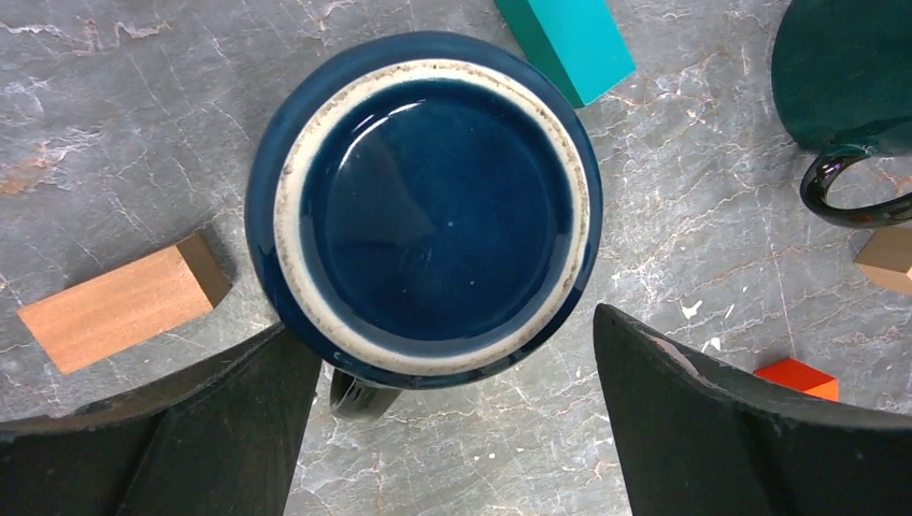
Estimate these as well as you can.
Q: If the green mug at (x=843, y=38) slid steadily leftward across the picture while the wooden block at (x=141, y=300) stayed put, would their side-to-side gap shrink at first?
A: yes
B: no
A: A: yes
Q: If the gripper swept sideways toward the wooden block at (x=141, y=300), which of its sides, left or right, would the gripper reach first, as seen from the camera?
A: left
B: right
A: B: right
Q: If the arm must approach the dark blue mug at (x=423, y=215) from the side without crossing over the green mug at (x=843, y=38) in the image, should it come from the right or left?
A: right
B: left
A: B: left
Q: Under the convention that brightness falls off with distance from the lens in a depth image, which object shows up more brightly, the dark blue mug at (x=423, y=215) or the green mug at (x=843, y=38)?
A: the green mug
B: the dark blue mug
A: B: the dark blue mug
